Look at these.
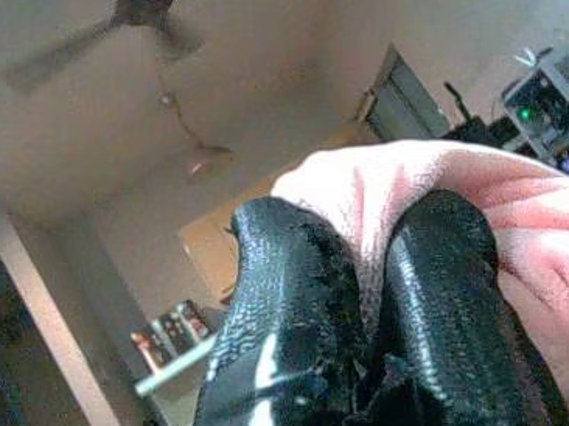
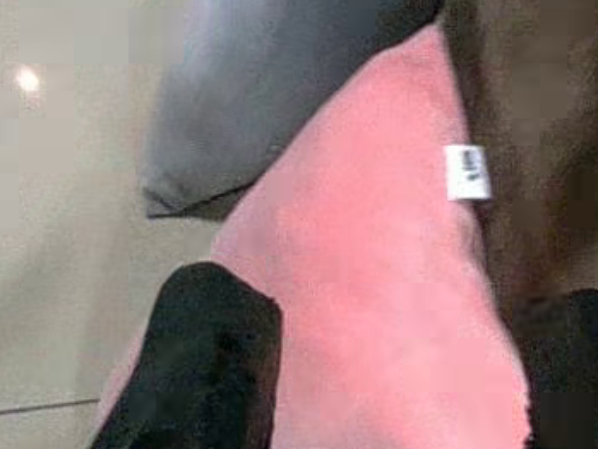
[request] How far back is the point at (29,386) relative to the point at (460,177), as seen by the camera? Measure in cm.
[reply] 31.9cm
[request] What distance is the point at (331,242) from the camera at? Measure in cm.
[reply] 28.2cm
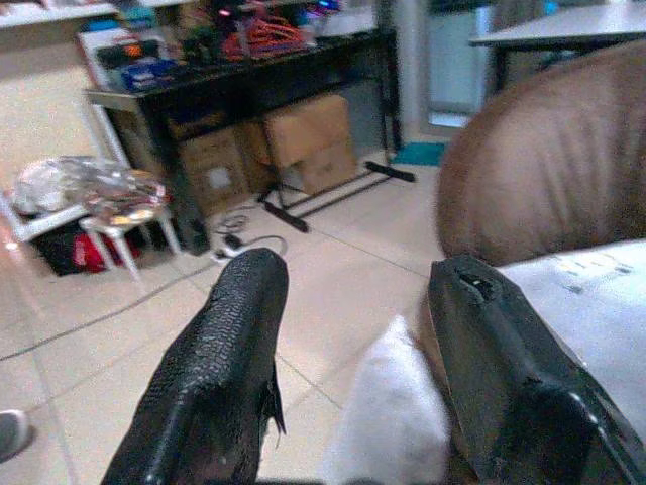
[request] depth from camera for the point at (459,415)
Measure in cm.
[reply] 8.2cm
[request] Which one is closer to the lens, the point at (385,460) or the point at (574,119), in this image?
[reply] the point at (385,460)
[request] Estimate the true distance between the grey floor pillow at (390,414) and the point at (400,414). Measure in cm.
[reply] 2.1cm
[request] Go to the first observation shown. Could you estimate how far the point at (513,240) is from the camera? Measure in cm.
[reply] 9.5cm
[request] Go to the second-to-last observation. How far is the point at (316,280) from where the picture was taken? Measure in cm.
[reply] 27.5cm
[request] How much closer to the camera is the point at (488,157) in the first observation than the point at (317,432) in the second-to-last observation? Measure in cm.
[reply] 14.9cm
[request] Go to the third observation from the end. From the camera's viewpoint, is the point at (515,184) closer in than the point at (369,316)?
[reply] no
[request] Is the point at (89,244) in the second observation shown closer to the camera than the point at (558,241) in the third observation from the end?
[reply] no
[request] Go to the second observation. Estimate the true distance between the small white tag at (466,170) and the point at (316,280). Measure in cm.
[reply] 8.1cm
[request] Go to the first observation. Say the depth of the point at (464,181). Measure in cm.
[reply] 9.8cm
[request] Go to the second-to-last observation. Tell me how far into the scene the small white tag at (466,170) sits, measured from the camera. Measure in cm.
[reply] 29.4cm
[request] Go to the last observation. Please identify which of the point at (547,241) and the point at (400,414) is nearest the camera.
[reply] the point at (400,414)
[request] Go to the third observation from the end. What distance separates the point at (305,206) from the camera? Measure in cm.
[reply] 8.4cm
